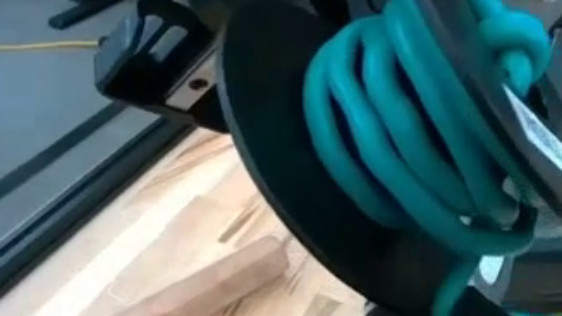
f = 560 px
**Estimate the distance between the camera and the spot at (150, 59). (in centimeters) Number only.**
18.8

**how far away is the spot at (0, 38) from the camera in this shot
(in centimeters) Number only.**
258.7

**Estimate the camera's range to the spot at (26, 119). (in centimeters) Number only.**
207.6

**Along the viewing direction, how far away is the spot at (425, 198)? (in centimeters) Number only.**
8.9

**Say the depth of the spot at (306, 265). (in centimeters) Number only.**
39.1

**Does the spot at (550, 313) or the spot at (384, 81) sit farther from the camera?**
spot at (550, 313)

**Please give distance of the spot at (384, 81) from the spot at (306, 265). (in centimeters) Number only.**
31.1

